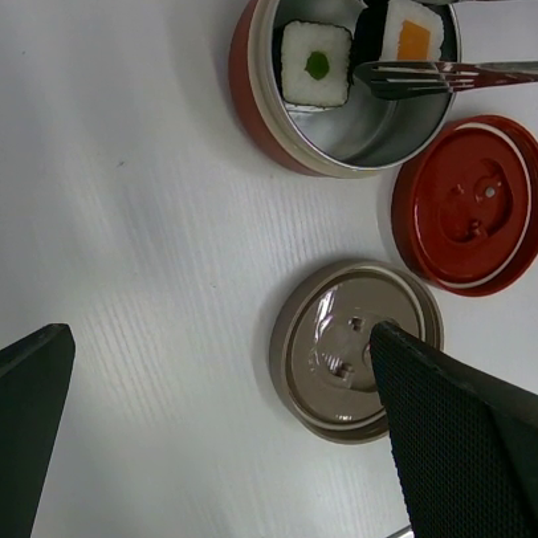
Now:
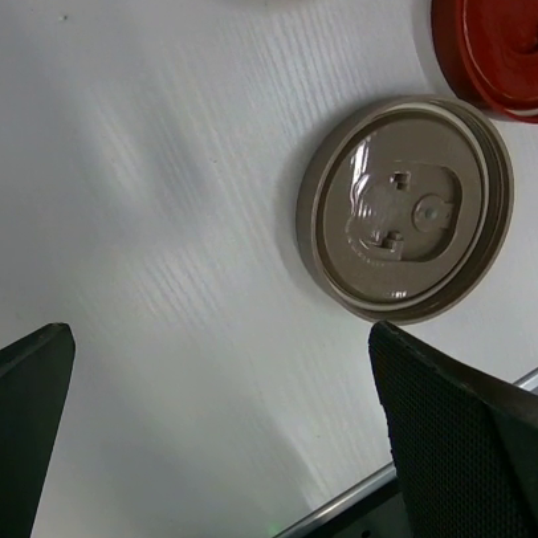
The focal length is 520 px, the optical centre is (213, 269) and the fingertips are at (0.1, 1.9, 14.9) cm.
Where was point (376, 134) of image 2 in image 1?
[342, 285]
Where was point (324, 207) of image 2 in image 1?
[294, 336]
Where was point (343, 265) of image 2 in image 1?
[304, 386]
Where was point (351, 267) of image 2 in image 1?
[310, 388]
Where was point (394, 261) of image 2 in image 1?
[344, 389]
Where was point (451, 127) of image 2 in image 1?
[399, 289]
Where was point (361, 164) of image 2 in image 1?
[327, 307]
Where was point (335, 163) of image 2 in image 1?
[309, 302]
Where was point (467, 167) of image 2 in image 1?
[409, 321]
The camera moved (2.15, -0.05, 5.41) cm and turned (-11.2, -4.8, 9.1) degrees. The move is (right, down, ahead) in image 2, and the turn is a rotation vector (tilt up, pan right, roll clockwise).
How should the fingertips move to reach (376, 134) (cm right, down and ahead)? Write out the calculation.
Match in image 1: (342, 285)
Lens distortion: small
With the camera's turn undone = (342, 285) rotated by (11.2, 4.8, -9.1) degrees = (385, 157)
Parallax in y = 157 - 134 = 23 px
Pixels from centre = 157 - 269 = -112 px
Depth = (focal length · move down - pixels from centre · move ahead) / parallax = (520 · (-0.05) - (-112) · 5.41) / 23 = (-26 - (-605.92)) / 23 = 579.92 / 23 = 25.2 cm
Right of the camera = (x - centre x) · depth / focal length = (376 - 213) · 25.2 / 520 = 7.9 cm
Down from the camera = (y - centre y) · depth / focal length = (134 - 269) · 25.2 / 520 = -6.5 cm
From the fingertips = (right, down, depth) - fingertips = (7.9, -6.5, 25.2) - (0.1, 1.9, 14.9) = (7.8, -8.4, 10.3) cm
Is that point where the fingertips would close? no
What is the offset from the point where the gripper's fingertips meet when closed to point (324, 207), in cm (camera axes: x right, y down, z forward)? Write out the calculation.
Match in image 1: (294, 336)
Lens distortion: small
With the camera's turn undone = (294, 336) rotated by (11.2, 4.8, -9.1) degrees = (341, 217)
Parallax in x = 341 - 324 = 17 px
Pixels from centre = 341 - 213 = 128 px
Depth = (focal length · move right - pixels from centre · move ahead) / parallax = (520 · 2.15 - 128 · 5.41) / 17 = (1118 - 692.48) / 17 = 425.52 / 17 = 25.0 cm
Right of the camera = (x - centre x) · depth / focal length = (324 - 213) · 25.0 / 520 = 5.3 cm
Down from the camera = (y - centre y) · depth / focal length = (207 - 269) · 25.0 / 520 = -3.0 cm
From the fingertips = (right, down, depth) - fingertips = (5.3, -3.0, 25.0) - (0.1, 1.9, 14.9) = (5.2, -4.9, 10.1) cm
Is that point where the fingertips would close? no
